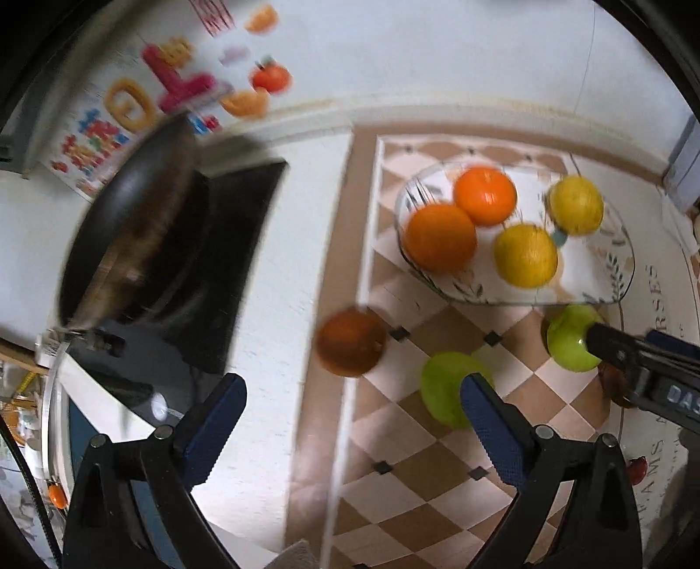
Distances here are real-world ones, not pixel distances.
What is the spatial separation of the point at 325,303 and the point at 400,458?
0.510 ft

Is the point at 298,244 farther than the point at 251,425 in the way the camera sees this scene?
Yes

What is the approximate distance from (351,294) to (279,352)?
0.294 ft

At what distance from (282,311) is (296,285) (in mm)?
30

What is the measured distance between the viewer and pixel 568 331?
0.150 metres

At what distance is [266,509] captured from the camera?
0.194m

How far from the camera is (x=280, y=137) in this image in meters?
0.365

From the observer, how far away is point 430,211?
19.4cm

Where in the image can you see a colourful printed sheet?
[131, 96]

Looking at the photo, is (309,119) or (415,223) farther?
(309,119)

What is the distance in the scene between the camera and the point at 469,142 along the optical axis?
0.283m

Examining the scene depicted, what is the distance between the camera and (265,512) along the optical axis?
0.193 metres

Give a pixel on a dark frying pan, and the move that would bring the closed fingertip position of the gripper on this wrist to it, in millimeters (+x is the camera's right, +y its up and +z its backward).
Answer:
[131,245], offset (-181, 77, -32)

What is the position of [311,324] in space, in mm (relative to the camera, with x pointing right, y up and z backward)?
(-38, -27, -250)

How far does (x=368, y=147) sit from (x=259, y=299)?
0.237 meters

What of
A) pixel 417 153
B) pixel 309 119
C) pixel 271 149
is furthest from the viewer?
pixel 271 149

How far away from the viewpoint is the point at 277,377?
241 mm

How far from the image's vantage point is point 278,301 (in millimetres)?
268

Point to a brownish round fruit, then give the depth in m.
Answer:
[351, 342], 0.187 m

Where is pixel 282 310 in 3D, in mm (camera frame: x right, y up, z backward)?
(-69, -14, -263)
